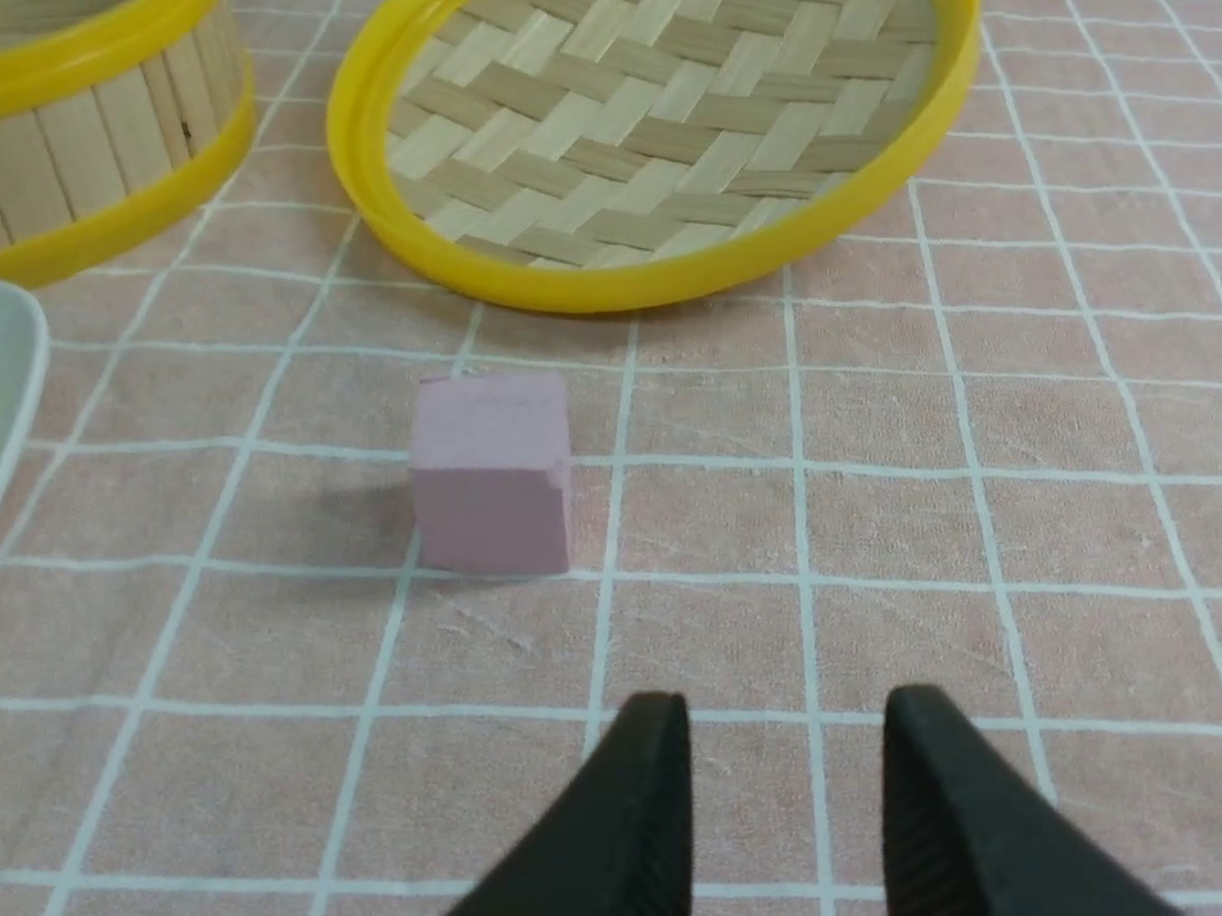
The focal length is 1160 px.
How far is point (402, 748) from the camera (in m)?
0.248
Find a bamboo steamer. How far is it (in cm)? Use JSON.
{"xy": [71, 91], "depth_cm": 34.0}
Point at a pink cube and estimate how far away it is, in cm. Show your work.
Pixel: (492, 419)
Opposite edges: (490, 375), (490, 573)
Size in pixels = 573 - 375 = 198 px
True size ≈ 4.8 cm
Depth = focal length · true size / size in pixels = 1160 · 4.8 / 198 = 28.1 cm
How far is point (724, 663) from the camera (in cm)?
26.6
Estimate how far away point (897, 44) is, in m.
0.388
